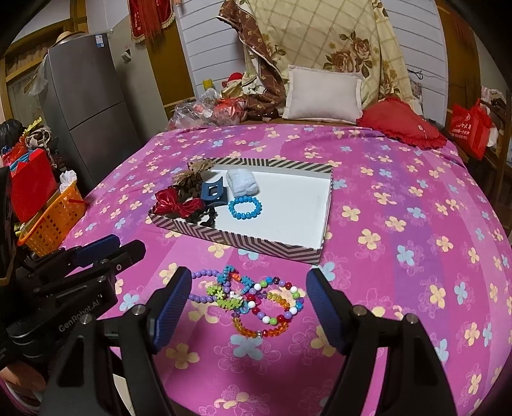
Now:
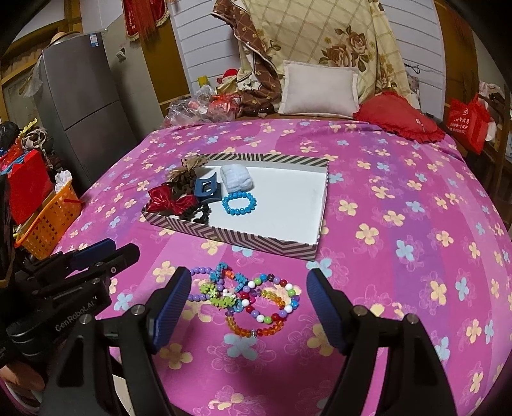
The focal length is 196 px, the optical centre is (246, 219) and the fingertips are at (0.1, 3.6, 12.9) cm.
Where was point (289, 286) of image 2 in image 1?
[294, 289]
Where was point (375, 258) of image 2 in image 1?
[376, 262]
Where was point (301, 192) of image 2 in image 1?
[305, 198]
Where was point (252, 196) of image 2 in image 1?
[258, 200]
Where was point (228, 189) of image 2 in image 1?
[234, 194]
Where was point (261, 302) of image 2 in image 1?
[267, 304]
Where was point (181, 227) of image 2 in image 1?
[188, 230]
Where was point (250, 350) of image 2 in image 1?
[255, 350]
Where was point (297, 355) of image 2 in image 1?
[301, 355]
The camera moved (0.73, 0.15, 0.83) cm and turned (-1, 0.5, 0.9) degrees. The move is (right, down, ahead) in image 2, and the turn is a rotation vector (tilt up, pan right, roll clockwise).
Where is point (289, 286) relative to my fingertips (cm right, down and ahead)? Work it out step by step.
Match in image 1: (294, 289)
Lens distortion: small
Corrected for the turn = (294, 289) rotated by (1, -0.5, -0.9) degrees = (293, 284)
Shift in x = 293 − 289 = 4 px, too small to triangulate
Depth ≈ 22.7 cm
Right of the camera ≈ 5.2 cm
Down from the camera ≈ 8.2 cm
From the fingertips = (right, down, depth) − fingertips = (5.2, 8.2, 22.7) − (0.1, 3.6, 12.9) = (5.1, 4.6, 9.8) cm
Between the fingers? no
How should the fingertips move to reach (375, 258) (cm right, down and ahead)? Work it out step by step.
Match in image 1: (376, 262)
Lens distortion: too large to triangulate
Depth ≈ 23.1 cm
Right of the camera ≈ 18.3 cm
Down from the camera ≈ 5.6 cm
From the fingertips = (right, down, depth) − fingertips = (18.3, 5.6, 23.1) − (0.1, 3.6, 12.9) = (18.2, 2.0, 10.2) cm
Between the fingers? no
